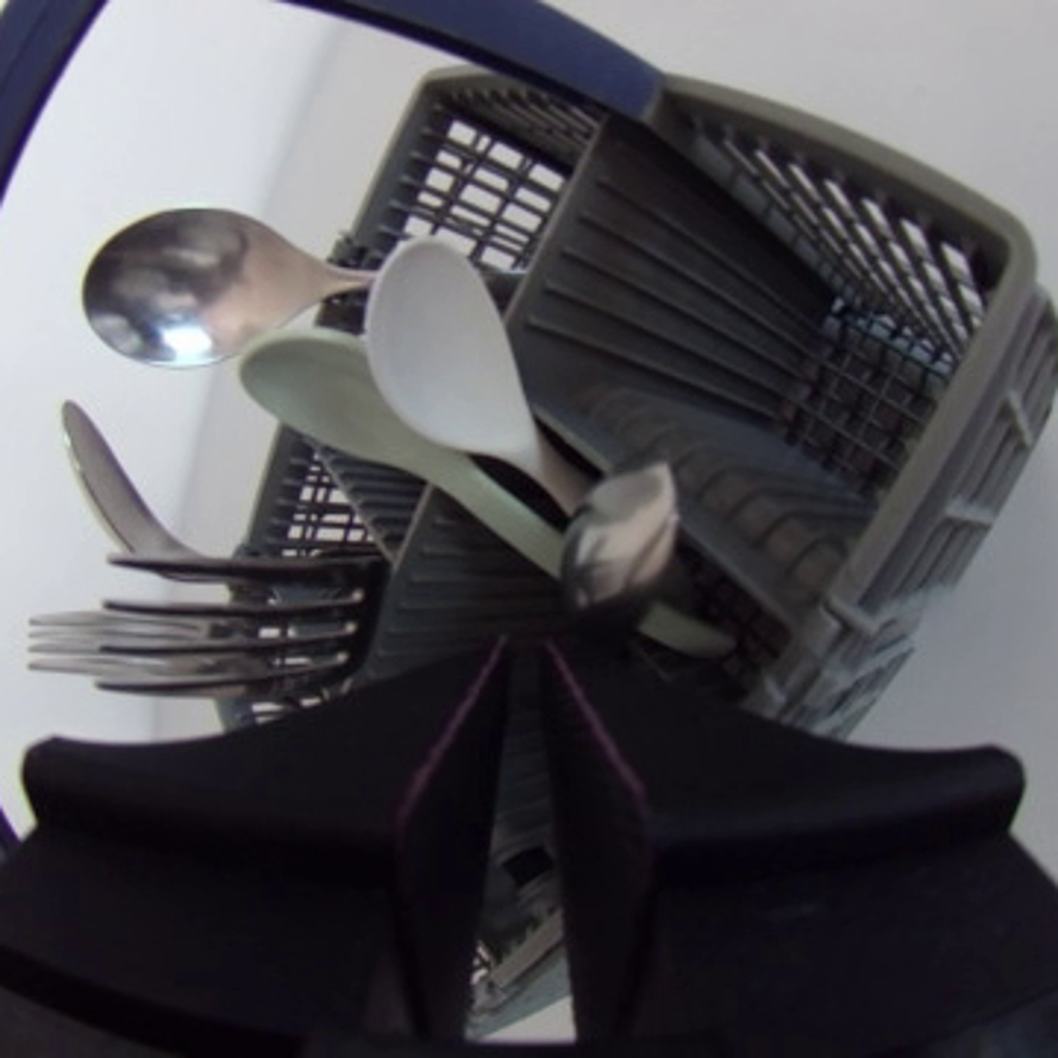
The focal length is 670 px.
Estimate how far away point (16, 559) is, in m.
0.550
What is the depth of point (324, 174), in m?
0.471
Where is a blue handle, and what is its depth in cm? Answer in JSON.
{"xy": [521, 39], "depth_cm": 8.4}
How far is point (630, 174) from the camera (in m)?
0.116
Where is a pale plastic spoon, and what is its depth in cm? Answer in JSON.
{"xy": [442, 357], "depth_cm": 10.8}
